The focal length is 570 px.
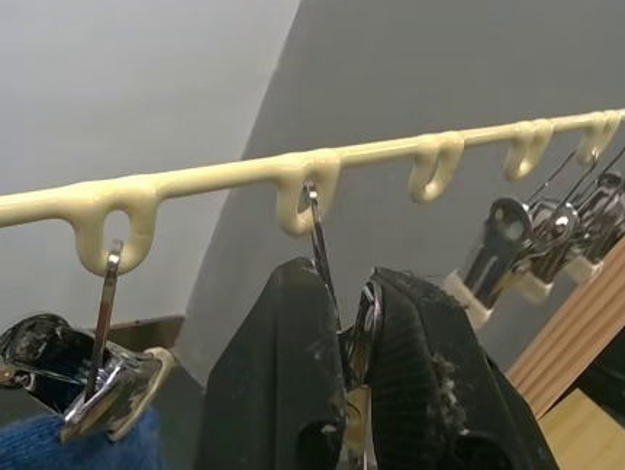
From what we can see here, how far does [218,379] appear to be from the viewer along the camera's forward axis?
0.236 ft

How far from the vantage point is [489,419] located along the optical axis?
6.6 cm

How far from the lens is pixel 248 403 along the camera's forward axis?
0.215 feet

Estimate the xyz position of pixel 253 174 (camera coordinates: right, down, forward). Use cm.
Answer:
(-1.2, -1.2, 11.3)

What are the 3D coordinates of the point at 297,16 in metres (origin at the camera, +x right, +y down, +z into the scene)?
(-0.021, -0.308, 0.814)

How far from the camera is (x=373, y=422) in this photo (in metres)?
0.084

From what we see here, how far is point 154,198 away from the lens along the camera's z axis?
0.353 ft

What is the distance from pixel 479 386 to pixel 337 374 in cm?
1.7

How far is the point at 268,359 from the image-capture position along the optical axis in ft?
0.232

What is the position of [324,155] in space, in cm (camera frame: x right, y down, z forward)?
(0.2, -1.6, 11.8)

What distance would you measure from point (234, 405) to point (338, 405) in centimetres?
1.2

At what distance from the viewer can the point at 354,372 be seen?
91 mm

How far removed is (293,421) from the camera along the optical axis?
0.207ft

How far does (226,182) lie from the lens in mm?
113
